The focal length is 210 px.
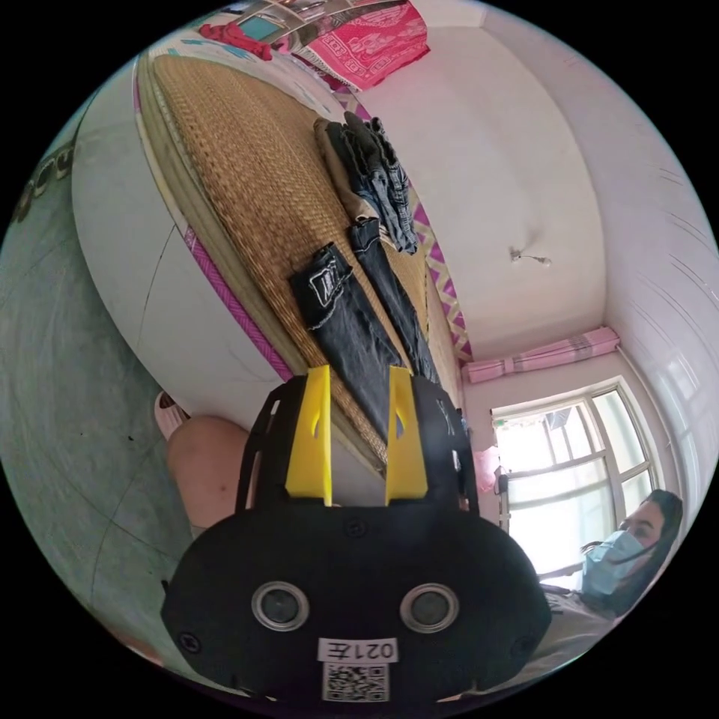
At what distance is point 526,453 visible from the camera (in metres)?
2.495

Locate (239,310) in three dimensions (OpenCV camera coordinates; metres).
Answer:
(-0.183, -0.085, 0.281)

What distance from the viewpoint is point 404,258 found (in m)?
1.196

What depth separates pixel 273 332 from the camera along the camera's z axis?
305mm

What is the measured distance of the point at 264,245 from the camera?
274 mm

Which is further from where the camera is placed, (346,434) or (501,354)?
(501,354)

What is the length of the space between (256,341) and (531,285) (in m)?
3.958

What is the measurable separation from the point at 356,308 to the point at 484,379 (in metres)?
3.807

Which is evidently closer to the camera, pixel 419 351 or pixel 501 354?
pixel 419 351

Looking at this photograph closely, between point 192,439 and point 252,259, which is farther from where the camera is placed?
point 192,439

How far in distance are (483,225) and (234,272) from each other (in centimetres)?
342.5

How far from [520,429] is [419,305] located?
3120 millimetres

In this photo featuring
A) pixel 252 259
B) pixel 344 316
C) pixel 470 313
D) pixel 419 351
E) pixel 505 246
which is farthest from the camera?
pixel 470 313

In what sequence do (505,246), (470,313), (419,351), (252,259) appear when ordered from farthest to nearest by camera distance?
(470,313) → (505,246) → (419,351) → (252,259)

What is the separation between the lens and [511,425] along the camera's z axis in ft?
9.526

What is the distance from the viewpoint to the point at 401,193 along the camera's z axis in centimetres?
58.7

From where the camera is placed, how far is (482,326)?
3.388m

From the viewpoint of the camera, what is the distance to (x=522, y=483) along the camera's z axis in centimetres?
222.1

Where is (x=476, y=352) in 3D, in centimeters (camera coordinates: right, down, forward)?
(224.2, -27.8, 373.2)

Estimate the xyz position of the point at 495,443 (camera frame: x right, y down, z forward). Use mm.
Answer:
(2068, 1182, 2742)

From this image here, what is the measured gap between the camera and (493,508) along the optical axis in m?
2.150

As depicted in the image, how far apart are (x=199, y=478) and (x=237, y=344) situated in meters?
0.413

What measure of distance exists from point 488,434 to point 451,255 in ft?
9.324
